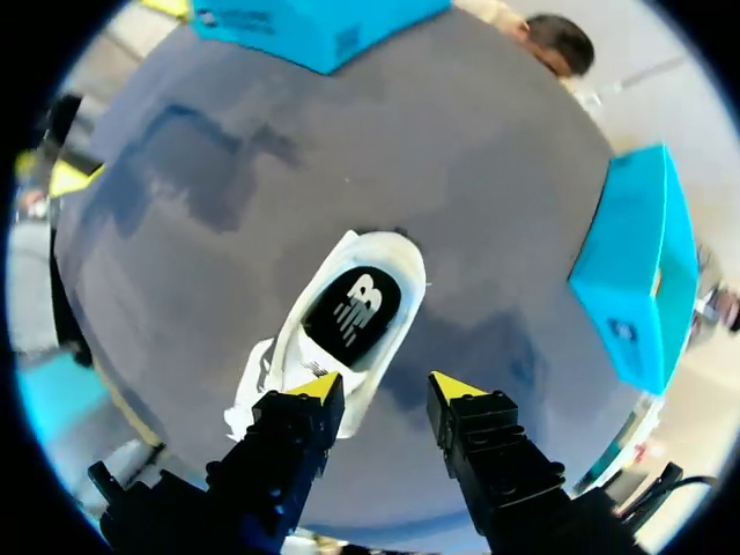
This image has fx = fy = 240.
Comparing the spot at pixel (560,414) and the spot at pixel (367,149), the more distant object is the spot at pixel (560,414).
Straight-line distance, the spot at pixel (367,149) to the spot at pixel (457,199): 0.109 metres.
The distance from the camera to the spot at pixel (464,171) is 0.239 metres.
